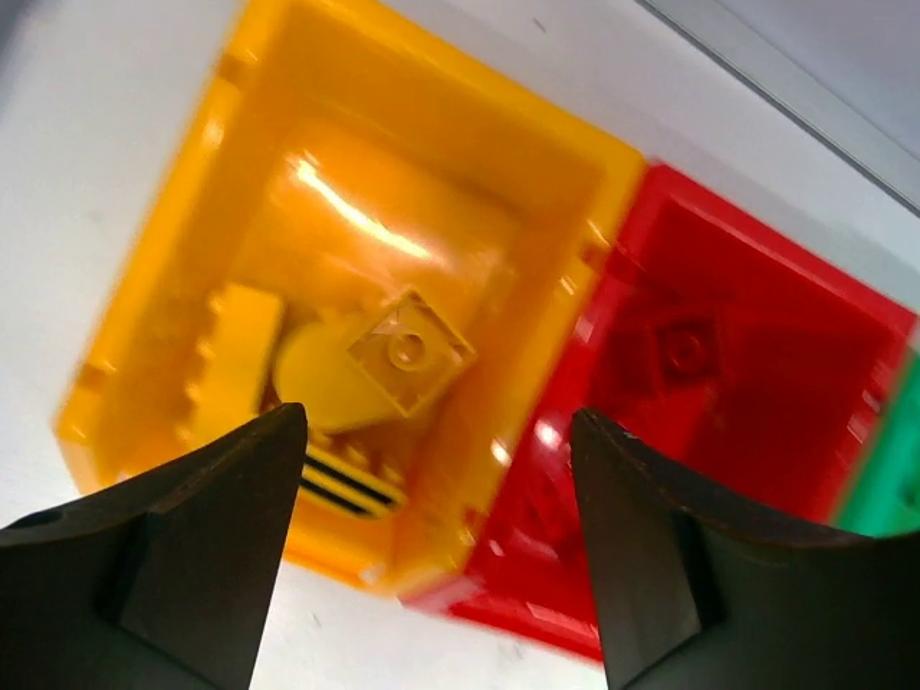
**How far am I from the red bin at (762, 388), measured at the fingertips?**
That's about 6.3 inches.

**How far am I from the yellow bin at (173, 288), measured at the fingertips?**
That's about 3.4 inches.

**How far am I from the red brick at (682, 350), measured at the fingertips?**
That's about 4.6 inches.

